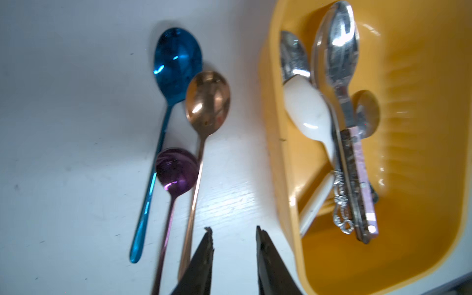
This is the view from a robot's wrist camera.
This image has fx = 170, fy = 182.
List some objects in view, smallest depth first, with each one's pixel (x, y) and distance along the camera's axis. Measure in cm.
1. blue metal spoon: [178, 57], 12.9 cm
2. silver spoon: [208, 99], 14.1 cm
3. purple spoon: [177, 169], 14.2 cm
4. silver spoon: [335, 50], 14.2 cm
5. silver spoon: [367, 108], 17.5 cm

